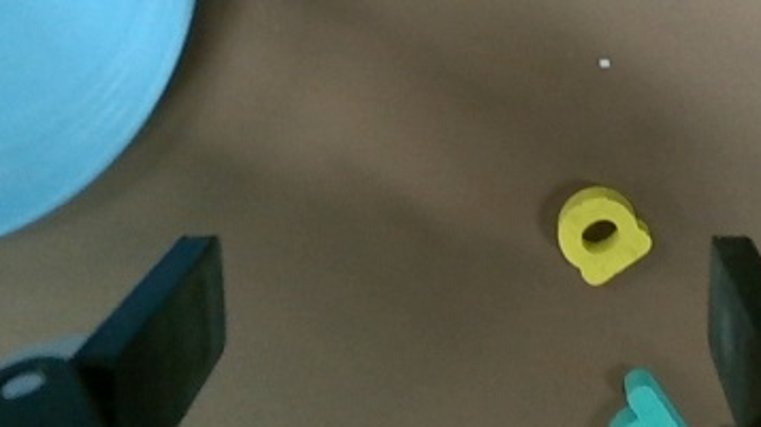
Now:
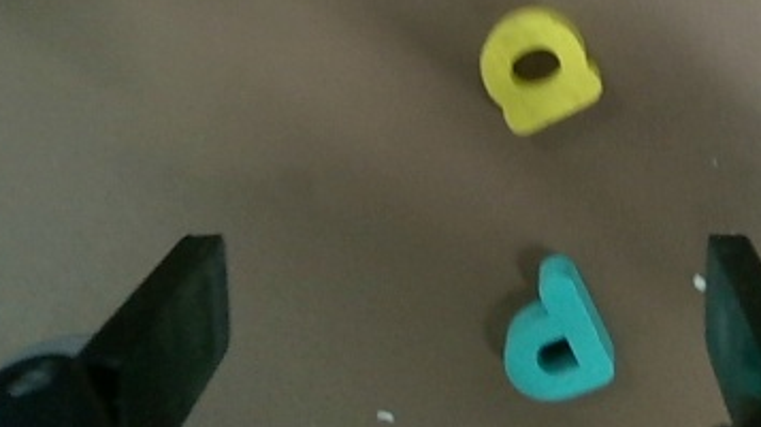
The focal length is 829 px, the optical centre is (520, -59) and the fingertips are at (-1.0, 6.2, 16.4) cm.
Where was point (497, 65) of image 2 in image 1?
[571, 238]
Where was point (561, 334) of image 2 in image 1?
out of view
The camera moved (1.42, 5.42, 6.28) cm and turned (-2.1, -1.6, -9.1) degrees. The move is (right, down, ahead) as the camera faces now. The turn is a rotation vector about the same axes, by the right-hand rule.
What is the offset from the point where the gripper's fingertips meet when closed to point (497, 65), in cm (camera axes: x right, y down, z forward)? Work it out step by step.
In image 1: (571, 238)
Lens distortion: small
With the camera's turn undone = (571, 238) rotated by (2.1, 1.6, 9.1) degrees = (549, 211)
Shift in y = 211 − 65 = 146 px
Pixels from centre = 211 − (-59) = 270 px
Depth = (focal length × move down − pixels from centre × move ahead) / shift = (829 × 5.42 − 270 × 6.28) / 146 = (4493.18 − 1695.6) / 146 = 2797.58 / 146 = 19.2 cm
Right of the camera = (x − centre x) × depth / focal length = (497 − 520) × 19.2 / 829 = -0.5 cm
Down from the camera = (y − centre y) × depth / focal length = (65 − (-59)) × 19.2 / 829 = 2.9 cm
Offset = (right, down, depth) − fingertips = (-0.5, 2.9, 19.2) − (-1.0, 6.2, 16.4) = (0.5, -3.3, 2.8) cm
Between the fingers? no
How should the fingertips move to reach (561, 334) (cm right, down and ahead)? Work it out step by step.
In image 1: out of view, so can't triangulate
Depth by eye ≈ 19.7 cm
Right of the camera = (x − centre x) × depth / focal length = (561 − 520) × 19.7 / 829 = 1.0 cm
Down from the camera = (y − centre y) × depth / focal length = (334 − (-59)) × 19.7 / 829 = 9.3 cm
Offset = (right, down, depth) − fingertips = (1.0, 9.3, 19.7) − (-1.0, 6.2, 16.4) = (2.0, 3.1, 3.3) cm
Between the fingers? no
